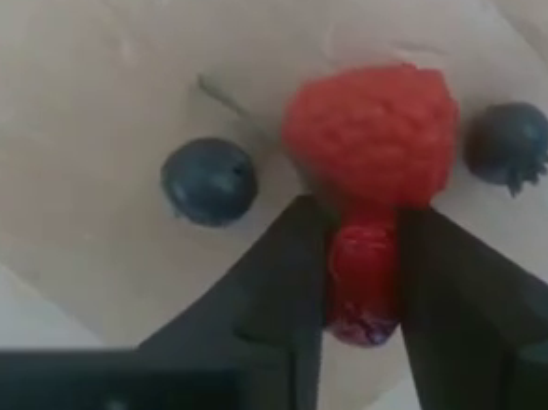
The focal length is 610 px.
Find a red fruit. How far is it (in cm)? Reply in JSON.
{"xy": [371, 116], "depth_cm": 9.2}
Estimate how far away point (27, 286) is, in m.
0.11
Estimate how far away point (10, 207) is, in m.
0.10
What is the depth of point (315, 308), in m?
0.08
